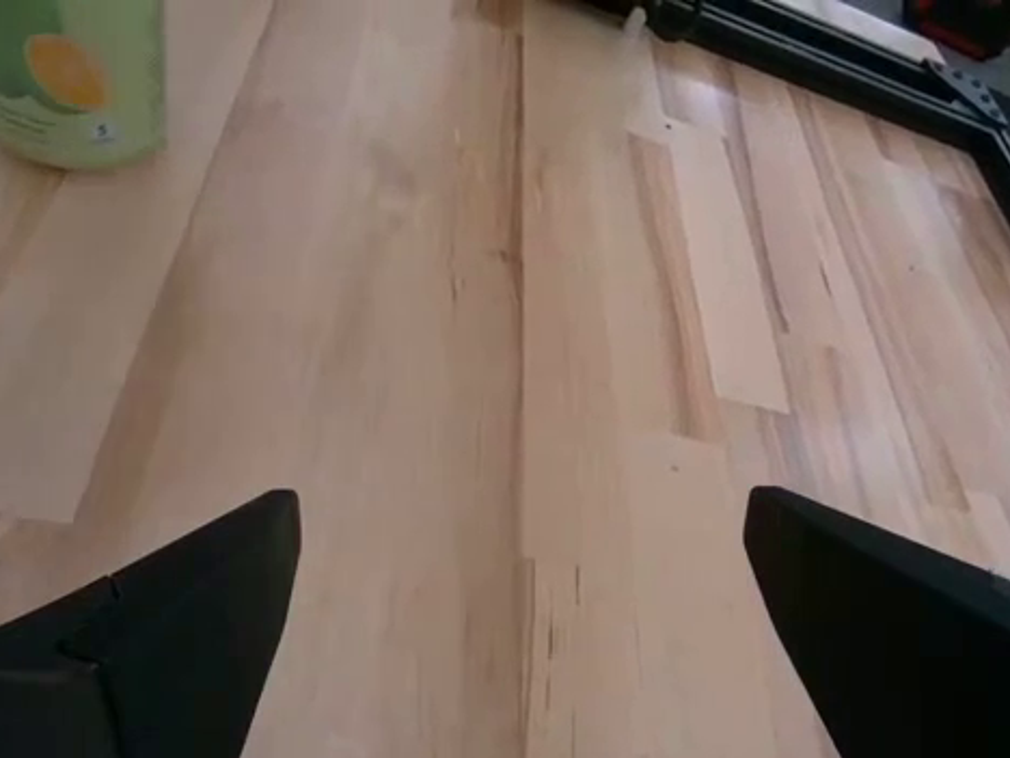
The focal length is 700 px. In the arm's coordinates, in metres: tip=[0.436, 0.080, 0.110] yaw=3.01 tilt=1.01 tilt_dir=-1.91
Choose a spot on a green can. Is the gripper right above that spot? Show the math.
Green can: pixel (61, 55)
Where the gripper would land: (371, 684)
Error right in the image ≈ -0.130 m
Error up in the image ≈ 0.171 m
Image right, in the arm's axes = (cos(yaw), sin(yaw)) = (cos(3.01), sin(3.01)) = (-0.991, 0.131)
Image up, in the arm's axes = (-sin(yaw), cos(yaw)) = (-0.131, -0.991)
Move = error right * image right + error up * image up = -0.130 * (-0.991, 0.131) + 0.171 * (-0.131, -0.991) = (0.106, -0.186) m
New position = tip + move = (0.436, 0.080) + (0.106, -0.186) = (0.542, -0.106) m
Length of the move = sqrt(0.106^2 + (-0.186)^2) = 0.214 m
Lined up (within 0.02 m)? 0.214 >= 0.02, so no
